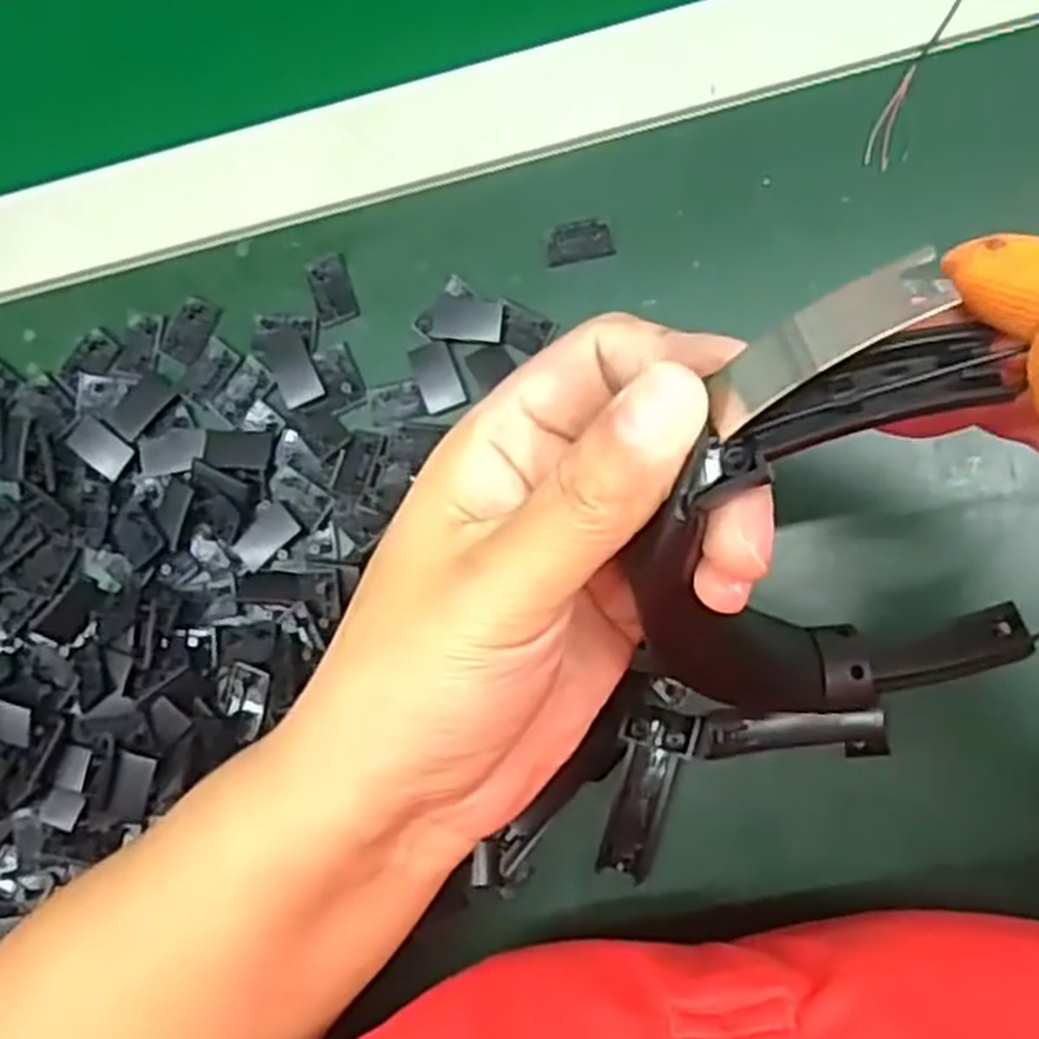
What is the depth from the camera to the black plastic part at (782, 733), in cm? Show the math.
Opposite edges: (701, 735), (886, 733)
Actual size parallel to the image plane ≈ 6.3 cm
Apparent size = √((886 − 701)² + (735 − 733)²) = 185 px
Focal length ≈ 970 px
Distance = focal length × actual size / apparent size = 970 × 6.3 / 185 = 33.0 cm
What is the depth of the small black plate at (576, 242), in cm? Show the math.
Opposite edges: (545, 248), (613, 234)
Actual size parallel to the image plane ≈ 2.6 cm
Apparent size = √((613 − 545)² + (248 − 234)²) = 69 px
Distance = focal length × actual size / apparent size = 970 × 2.6 / 69 = 36.6 cm
